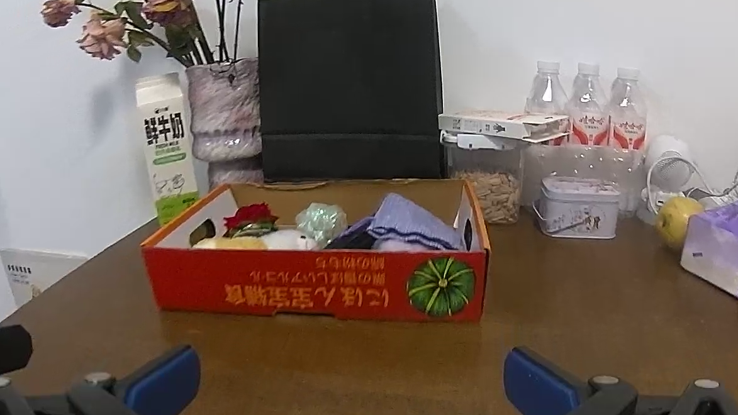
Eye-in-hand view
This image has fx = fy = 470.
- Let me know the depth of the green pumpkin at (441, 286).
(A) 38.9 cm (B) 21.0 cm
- A
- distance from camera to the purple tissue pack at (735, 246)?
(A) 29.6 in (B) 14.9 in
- B
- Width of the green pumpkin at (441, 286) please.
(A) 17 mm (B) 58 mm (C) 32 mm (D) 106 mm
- B
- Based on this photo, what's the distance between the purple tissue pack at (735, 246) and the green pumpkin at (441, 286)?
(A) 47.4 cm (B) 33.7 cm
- B
